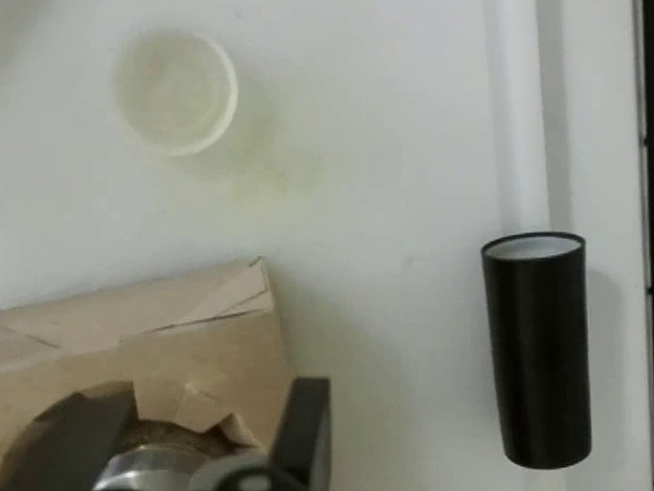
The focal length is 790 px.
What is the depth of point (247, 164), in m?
0.30
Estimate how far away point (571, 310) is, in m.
0.31
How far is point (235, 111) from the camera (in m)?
0.29
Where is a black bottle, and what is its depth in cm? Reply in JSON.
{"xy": [539, 353], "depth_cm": 31.1}
